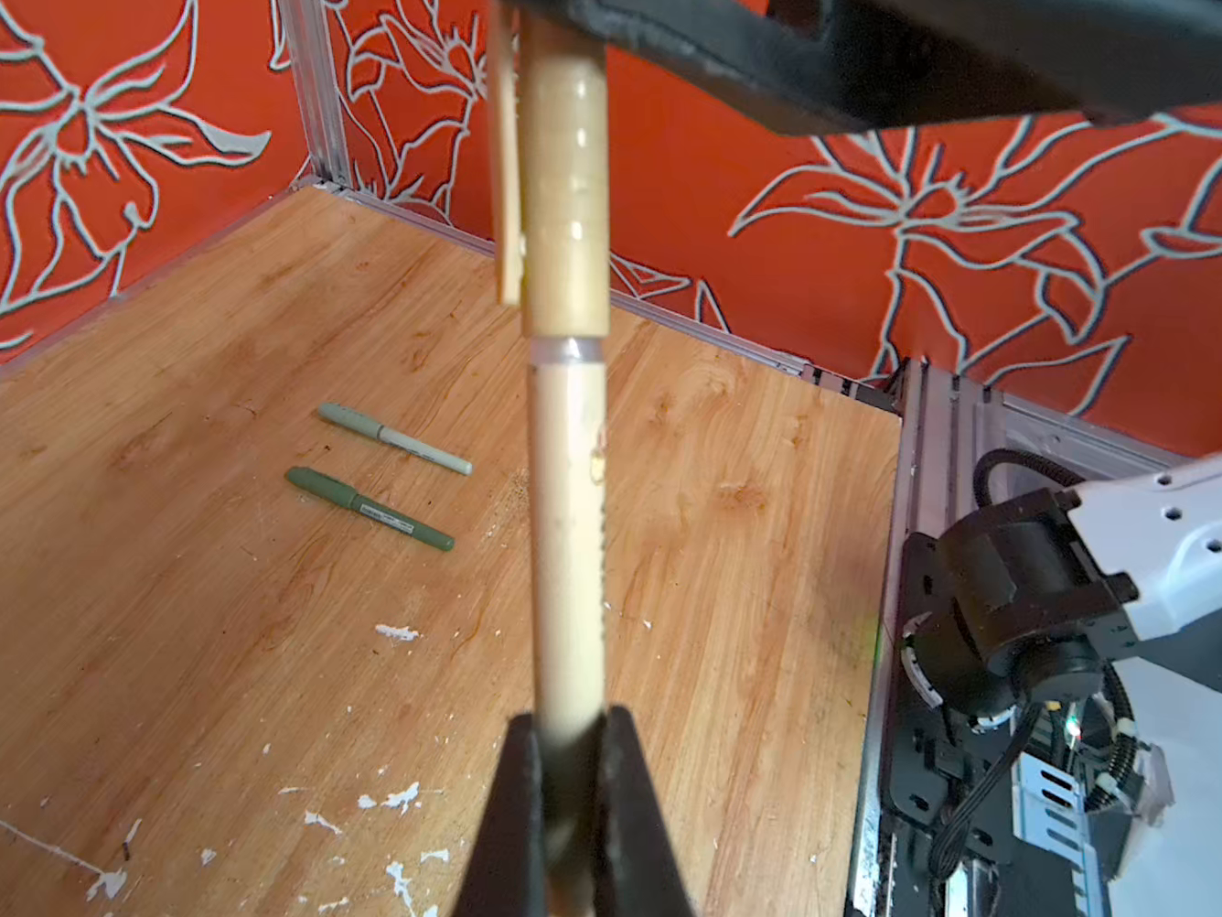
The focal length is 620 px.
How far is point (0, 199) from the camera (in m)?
0.510
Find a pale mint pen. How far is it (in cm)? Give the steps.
Location: (340, 415)
Opposite edges: (320, 407), (472, 469)
Span in pixels = √((472 - 320)² + (469 - 407)²) = 164 px
True span ≈ 14.2 cm
Distance = focal length · true span / span in pixels = 620 · 14.2 / 164 = 53.7 cm
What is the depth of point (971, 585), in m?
0.337
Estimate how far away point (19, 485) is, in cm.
45.4
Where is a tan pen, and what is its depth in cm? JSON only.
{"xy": [554, 251], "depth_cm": 7.5}
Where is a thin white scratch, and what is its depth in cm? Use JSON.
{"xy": [109, 880], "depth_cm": 31.1}
